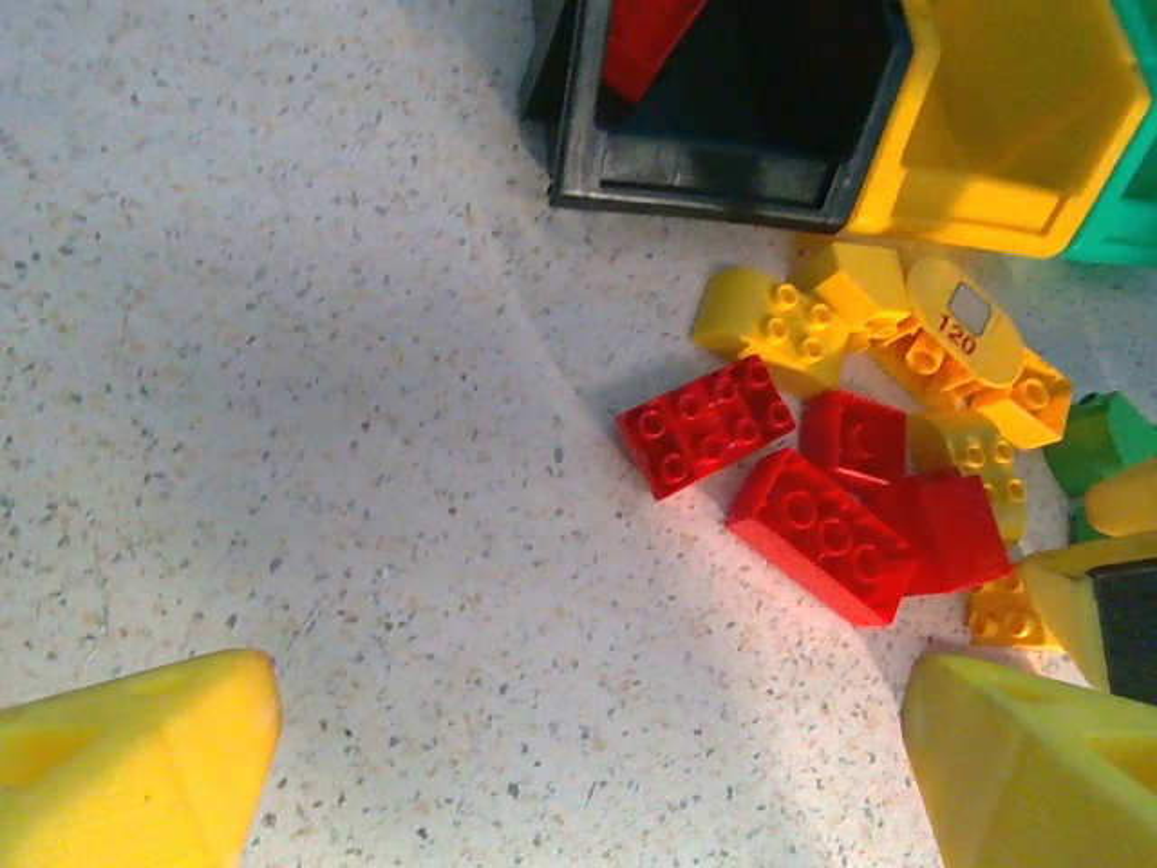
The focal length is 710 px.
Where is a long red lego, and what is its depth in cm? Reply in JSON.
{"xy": [942, 510], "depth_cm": 25.0}
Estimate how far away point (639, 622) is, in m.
0.236
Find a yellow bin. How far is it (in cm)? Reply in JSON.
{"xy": [1022, 100], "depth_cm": 32.2}
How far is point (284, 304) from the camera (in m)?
0.226
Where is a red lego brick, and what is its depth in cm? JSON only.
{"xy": [696, 429], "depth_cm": 24.1}
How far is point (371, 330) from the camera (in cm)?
23.3
